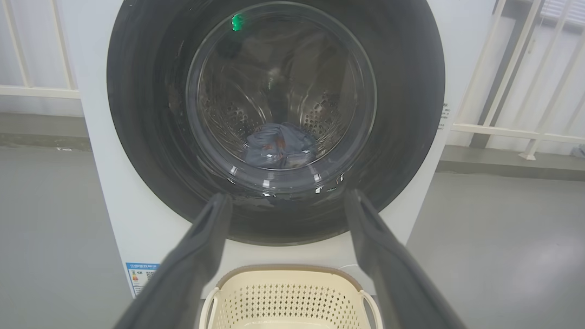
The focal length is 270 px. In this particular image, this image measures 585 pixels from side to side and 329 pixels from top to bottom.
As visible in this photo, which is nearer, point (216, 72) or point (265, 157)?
point (216, 72)

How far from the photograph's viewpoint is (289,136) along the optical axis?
0.53 m

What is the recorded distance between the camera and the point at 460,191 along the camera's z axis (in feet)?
4.12

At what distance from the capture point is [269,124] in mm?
523

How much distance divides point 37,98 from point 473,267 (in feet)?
6.32

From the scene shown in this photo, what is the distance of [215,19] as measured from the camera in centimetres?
35.2

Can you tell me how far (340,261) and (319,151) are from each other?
0.817ft

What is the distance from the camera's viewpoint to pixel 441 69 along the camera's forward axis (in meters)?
0.37

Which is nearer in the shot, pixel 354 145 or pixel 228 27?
pixel 228 27

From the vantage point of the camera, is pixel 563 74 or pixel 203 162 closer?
pixel 203 162

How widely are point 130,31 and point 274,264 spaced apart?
471mm

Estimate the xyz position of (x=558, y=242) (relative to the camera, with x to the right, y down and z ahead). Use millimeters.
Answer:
(1024, 299, 950)

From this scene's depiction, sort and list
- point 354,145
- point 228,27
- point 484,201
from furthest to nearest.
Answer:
point 484,201
point 354,145
point 228,27

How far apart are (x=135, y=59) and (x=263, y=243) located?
34.9 centimetres

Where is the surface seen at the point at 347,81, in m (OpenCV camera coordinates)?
(0.091, -0.136, 0.433)

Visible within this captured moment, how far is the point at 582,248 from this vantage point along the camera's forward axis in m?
0.93

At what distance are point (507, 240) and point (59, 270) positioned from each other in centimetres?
141.7

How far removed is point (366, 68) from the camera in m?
0.41

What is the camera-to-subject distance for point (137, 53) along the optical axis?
33.5 cm

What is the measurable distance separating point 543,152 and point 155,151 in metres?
1.99

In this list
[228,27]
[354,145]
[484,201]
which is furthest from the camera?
[484,201]

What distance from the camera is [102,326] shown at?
20.65 inches

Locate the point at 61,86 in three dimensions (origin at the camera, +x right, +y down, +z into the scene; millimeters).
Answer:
(-1004, -339, 1126)
